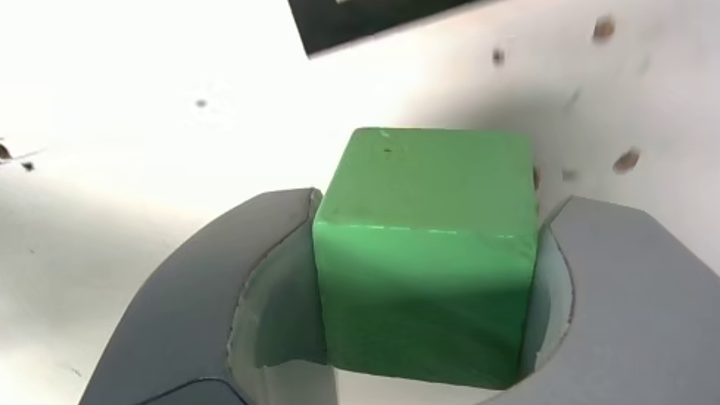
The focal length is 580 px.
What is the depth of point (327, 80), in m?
0.24
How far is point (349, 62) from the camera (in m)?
0.23
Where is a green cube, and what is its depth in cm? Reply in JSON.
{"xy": [426, 221], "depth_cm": 9.9}
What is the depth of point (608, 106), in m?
0.23
